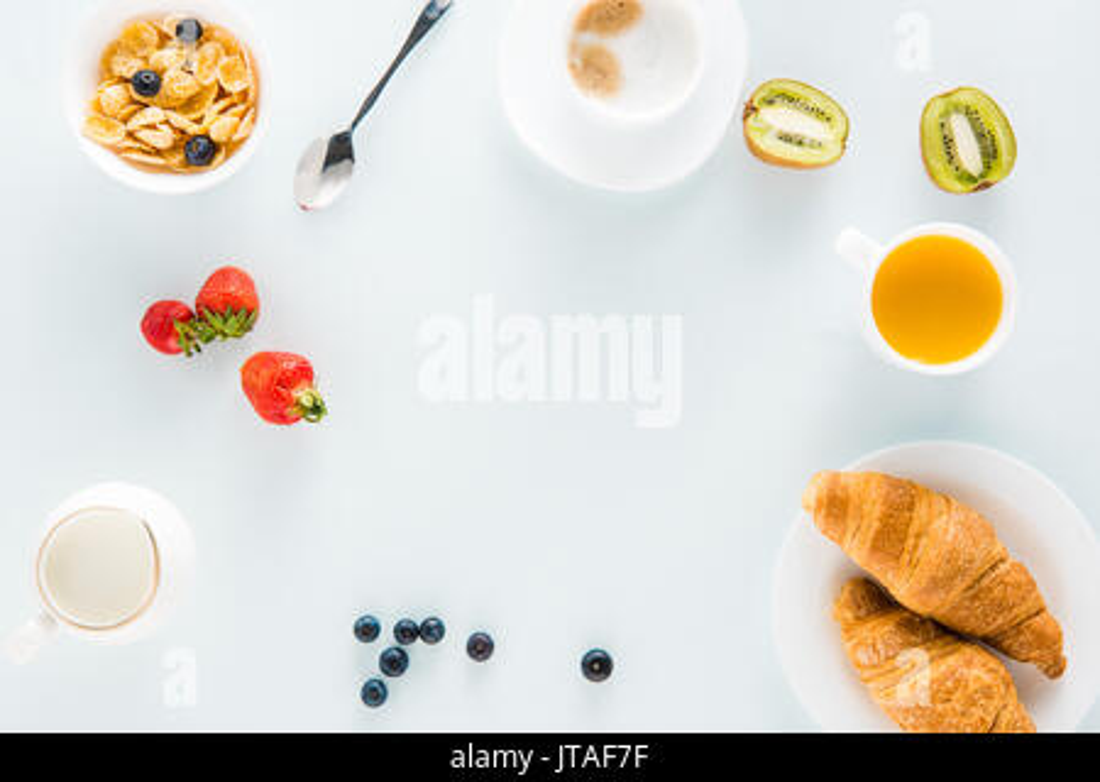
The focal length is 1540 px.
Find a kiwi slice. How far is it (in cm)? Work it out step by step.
Pixel: (966, 142)
Edge pixels: (952, 91), (983, 189)
Apparent size = √((983 - 952)² + (189 - 91)²) = 103 px
Actual size ≈ 5.8 cm
Depth = focal length × actual size / apparent size = 1540 × 5.8 / 103 = 86.7 cm
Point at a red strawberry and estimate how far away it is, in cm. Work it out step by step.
Pixel: (282, 387)
Edge pixels: (245, 362), (323, 416)
Apparent size = √((323 - 245)² + (416 - 362)²) = 95 px
Actual size ≈ 5.2 cm
Depth = focal length × actual size / apparent size = 1540 × 5.2 / 95 = 84.3 cm
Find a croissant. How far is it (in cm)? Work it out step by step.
Pixel: (937, 560)
Edge pixels: (817, 475), (1064, 658)
Apparent size = √((1064 - 817)² + (658 - 475)²) = 307 px
Actual size ≈ 16.5 cm
Depth = focal length × actual size / apparent size = 1540 × 16.5 / 307 = 82.8 cm
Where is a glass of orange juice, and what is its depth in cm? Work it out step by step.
Pixel: (935, 296)
Edge pixels: (837, 250), (1010, 331)
Apparent size = √((1010 - 837)² + (331 - 250)²) = 191 px
Actual size ≈ 10.4 cm
Depth = focal length × actual size / apparent size = 1540 × 10.4 / 191 = 83.9 cm
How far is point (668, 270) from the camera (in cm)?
88.2
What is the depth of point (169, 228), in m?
0.88
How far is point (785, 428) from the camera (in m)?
0.88
